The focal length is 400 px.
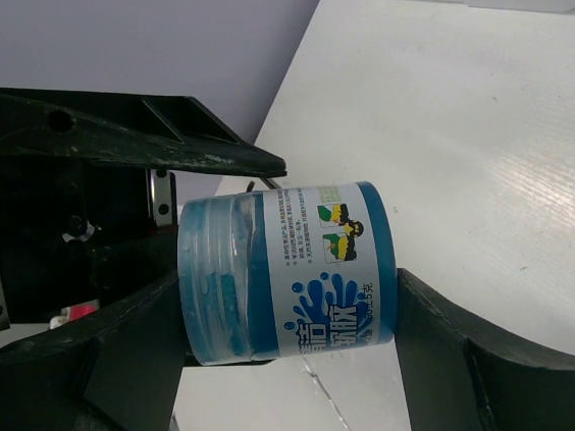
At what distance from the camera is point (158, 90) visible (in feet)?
2.310

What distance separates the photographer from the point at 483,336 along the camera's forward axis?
80 mm

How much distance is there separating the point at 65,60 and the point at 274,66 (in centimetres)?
35.0

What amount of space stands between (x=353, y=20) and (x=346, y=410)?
1.834 feet

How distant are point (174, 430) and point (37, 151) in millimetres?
797

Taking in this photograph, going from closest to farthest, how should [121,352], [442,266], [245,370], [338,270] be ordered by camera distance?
[121,352], [338,270], [442,266], [245,370]

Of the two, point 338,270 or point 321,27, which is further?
point 321,27

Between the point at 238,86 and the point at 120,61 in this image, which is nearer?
the point at 120,61

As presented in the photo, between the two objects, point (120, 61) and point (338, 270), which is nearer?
point (338, 270)

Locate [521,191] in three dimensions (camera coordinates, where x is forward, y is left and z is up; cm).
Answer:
(36.1, -21.8, 2.3)

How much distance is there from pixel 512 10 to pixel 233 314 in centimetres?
45.1

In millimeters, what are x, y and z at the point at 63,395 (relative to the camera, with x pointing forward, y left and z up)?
(69, 38, -31)

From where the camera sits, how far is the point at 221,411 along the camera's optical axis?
0.683 metres

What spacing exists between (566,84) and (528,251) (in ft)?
0.512

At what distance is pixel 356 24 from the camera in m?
0.614

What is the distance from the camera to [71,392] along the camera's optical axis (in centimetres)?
7.2

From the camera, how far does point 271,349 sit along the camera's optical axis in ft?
0.429

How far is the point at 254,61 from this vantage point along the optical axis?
754 mm

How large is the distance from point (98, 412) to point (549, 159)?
0.393 m

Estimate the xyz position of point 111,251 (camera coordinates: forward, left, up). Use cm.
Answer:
(19.5, 8.4, -1.7)

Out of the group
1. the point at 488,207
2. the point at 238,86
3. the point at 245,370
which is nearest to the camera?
the point at 488,207

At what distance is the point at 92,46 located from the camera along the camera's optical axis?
63.4 centimetres

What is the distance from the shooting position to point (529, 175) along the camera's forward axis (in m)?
0.358
